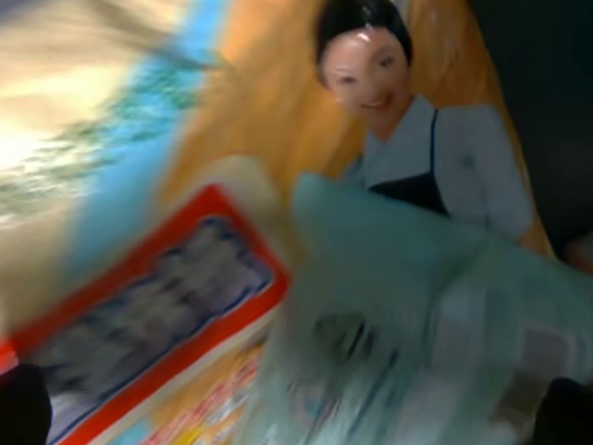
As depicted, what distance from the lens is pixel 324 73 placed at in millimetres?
89

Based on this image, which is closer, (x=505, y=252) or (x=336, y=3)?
(x=336, y=3)

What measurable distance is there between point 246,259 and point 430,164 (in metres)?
0.041

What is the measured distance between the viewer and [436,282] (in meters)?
0.102

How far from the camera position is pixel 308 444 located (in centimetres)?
10.7

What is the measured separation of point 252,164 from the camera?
9.3 cm

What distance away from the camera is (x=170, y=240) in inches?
3.61

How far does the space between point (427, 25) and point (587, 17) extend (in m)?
0.069

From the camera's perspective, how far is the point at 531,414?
0.347 ft

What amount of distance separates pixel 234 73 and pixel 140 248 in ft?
0.113

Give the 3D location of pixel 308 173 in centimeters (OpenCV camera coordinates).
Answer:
(0.2, -1.0, 9.9)

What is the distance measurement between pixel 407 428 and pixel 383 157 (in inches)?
2.16

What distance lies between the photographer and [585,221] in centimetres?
15.0

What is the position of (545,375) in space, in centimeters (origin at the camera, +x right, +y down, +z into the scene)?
(5.3, 3.3, 10.7)

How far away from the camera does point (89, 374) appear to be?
0.100 m

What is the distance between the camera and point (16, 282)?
0.279ft

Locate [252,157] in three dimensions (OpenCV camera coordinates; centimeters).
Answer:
(-0.8, -1.2, 9.2)

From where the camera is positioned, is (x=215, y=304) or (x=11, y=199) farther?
(x=215, y=304)

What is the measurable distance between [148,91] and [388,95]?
4.2cm

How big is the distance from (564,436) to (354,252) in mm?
48
